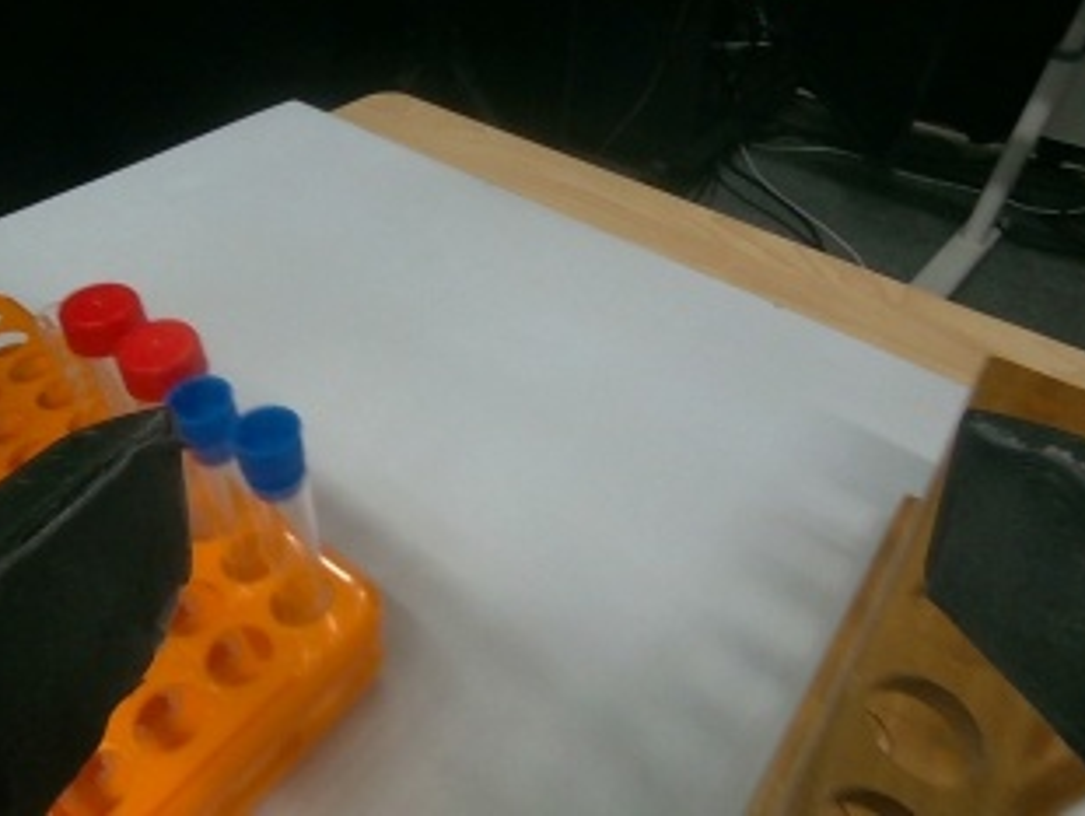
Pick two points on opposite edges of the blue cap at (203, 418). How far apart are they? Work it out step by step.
Physical size ≈ 2.1 cm
Edges: (203, 376), (203, 460)
Size in the image = 460 - 376 = 84 px
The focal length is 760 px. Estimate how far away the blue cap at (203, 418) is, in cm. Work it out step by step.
Depth = focal length · physical size / size in the image = 760 · 2.1 / 84 = 19.0 cm
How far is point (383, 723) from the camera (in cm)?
24.0
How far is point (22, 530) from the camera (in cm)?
6.1
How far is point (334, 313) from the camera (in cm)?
39.4
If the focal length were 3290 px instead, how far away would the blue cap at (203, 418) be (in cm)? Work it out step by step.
Depth = focal length · physical size / size in the image = 3290 · 2.1 / 84 = 82.2 cm
